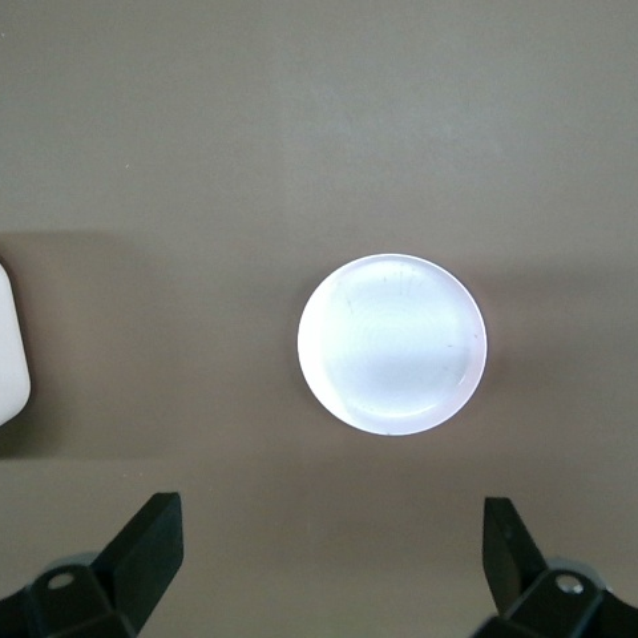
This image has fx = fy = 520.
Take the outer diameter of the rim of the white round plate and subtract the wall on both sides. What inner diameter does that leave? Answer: 17.1 cm
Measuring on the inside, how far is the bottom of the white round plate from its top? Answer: 1.1 cm
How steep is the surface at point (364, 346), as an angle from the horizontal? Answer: 1°
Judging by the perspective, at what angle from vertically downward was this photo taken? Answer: 17°
